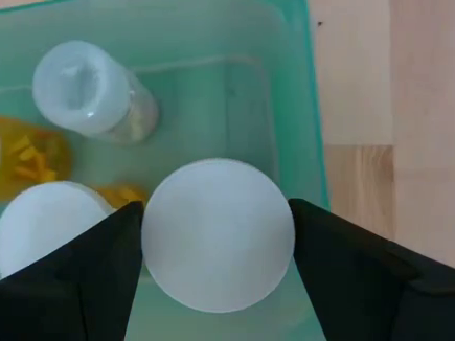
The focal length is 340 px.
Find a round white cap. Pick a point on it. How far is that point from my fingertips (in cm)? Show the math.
Where the fingertips would meet: at (214, 215), depth ≈ 11.0 cm
Round white cap: at (218, 220), depth ≈ 9.8 cm
Ahead = object depth − fingertip depth = 9.8 − 11.0 = -1.2 cm
Right of the fingertips ≈ 0.0 cm
Down from the fingertips ≈ -0.1 cm
Total distance = √(ahead² + right² + down²) = √((-1.2)² + 0.0² + (-0.1)²) = 1.2 cm
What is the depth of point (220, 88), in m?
0.173
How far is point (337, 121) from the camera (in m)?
0.163
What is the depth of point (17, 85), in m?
0.190
